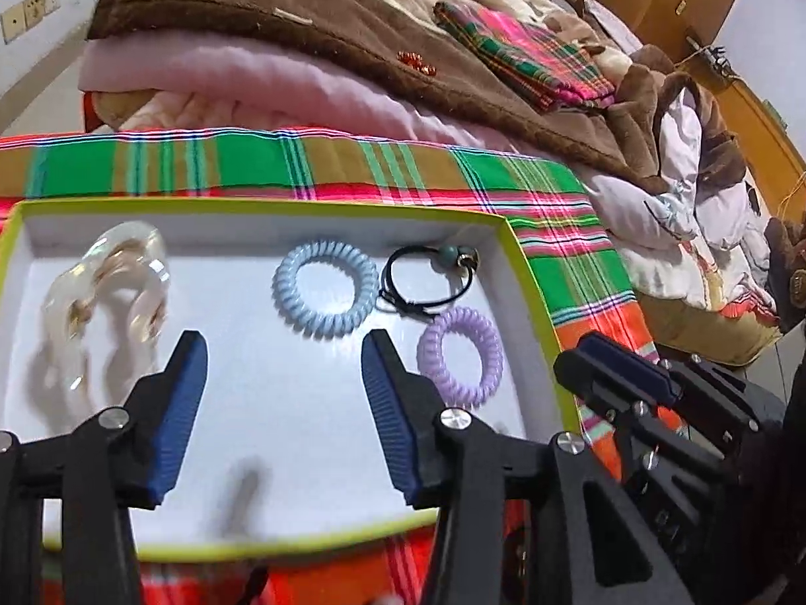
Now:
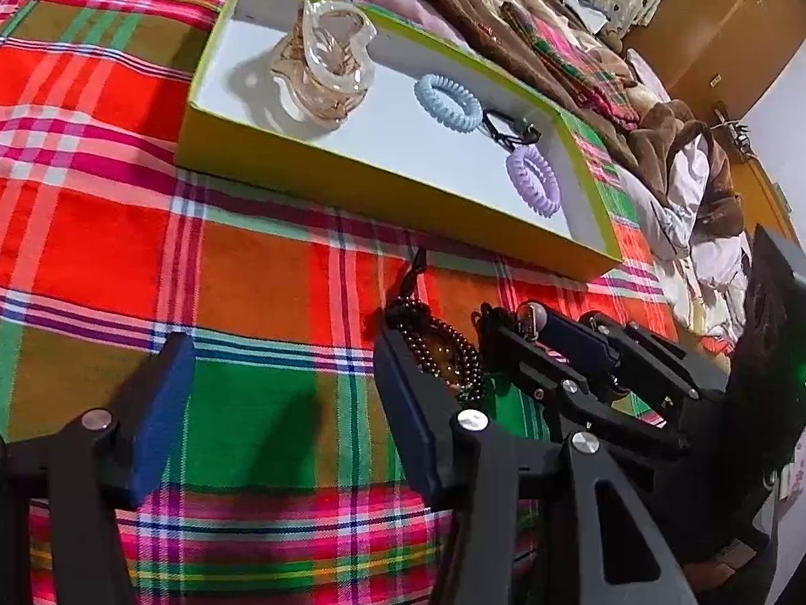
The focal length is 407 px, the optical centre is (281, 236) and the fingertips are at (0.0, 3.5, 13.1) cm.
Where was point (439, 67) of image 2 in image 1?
[311, 228]
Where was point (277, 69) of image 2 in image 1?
[63, 359]
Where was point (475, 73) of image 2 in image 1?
[365, 218]
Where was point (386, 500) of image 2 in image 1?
out of view
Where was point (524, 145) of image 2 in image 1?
[448, 305]
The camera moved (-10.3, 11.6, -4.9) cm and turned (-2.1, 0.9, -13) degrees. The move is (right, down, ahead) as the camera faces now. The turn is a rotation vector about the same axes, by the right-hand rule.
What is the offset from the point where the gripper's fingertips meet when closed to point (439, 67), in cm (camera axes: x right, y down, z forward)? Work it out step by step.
Match in image 1: (311, 228)
Lens distortion: too large to triangulate
Estimated depth ≈ 26.4 cm
Right of the camera ≈ 11.6 cm
Down from the camera ≈ -12.4 cm
From the fingertips = (right, down, depth) - fingertips = (11.6, -12.4, 26.4) - (0.0, 3.5, 13.1) = (11.6, -15.9, 13.3) cm
Is that point where the fingertips would close? no
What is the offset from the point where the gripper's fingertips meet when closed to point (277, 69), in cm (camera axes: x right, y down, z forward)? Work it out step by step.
Match in image 1: (63, 359)
Lens distortion: too large to triangulate
Estimated depth ≈ 20.5 cm
Right of the camera ≈ -0.2 cm
Down from the camera ≈ -8.9 cm
From the fingertips = (right, down, depth) - fingertips = (-0.2, -8.9, 20.5) - (0.0, 3.5, 13.1) = (-0.2, -12.4, 7.4) cm
Is that point where the fingertips would close? no
